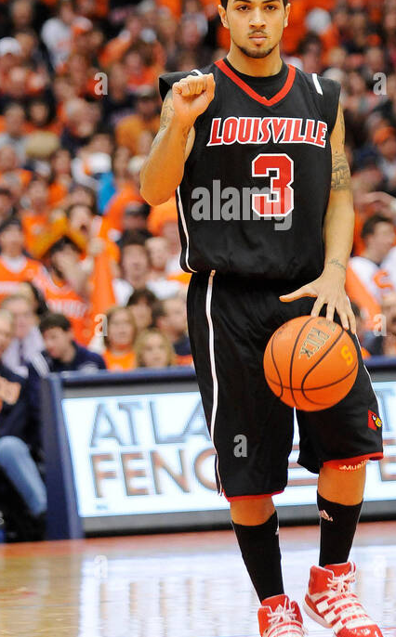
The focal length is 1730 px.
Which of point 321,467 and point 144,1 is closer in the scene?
point 321,467

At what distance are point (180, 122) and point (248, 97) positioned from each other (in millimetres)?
501

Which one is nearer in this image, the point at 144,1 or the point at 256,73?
the point at 256,73

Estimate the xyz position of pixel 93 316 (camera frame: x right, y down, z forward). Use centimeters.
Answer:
(-82, -2, 1370)

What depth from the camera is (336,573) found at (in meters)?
6.01

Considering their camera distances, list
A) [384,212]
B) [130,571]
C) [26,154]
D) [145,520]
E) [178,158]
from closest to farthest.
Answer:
[178,158] < [130,571] < [145,520] < [384,212] < [26,154]

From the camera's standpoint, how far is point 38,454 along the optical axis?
12.2 metres

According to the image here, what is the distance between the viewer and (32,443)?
1214cm

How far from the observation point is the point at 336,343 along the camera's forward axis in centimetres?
562

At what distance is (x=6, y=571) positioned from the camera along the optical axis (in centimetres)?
962

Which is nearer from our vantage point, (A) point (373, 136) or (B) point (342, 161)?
(B) point (342, 161)

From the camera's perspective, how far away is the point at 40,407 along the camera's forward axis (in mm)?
12003

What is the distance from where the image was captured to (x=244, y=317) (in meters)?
5.88

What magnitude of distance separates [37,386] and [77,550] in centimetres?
165

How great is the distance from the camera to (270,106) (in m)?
5.98

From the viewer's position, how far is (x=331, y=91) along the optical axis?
20.3 feet

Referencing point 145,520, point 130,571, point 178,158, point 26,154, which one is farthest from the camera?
point 26,154

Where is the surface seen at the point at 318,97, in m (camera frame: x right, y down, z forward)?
(0.43, -0.79, 6.12)

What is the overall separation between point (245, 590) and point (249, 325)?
248cm

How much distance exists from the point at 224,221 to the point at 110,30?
1379 centimetres

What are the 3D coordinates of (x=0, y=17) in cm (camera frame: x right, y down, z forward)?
(-218, -332, 1904)

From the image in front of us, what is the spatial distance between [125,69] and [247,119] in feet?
38.6

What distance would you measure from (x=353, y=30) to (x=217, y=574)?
413 inches
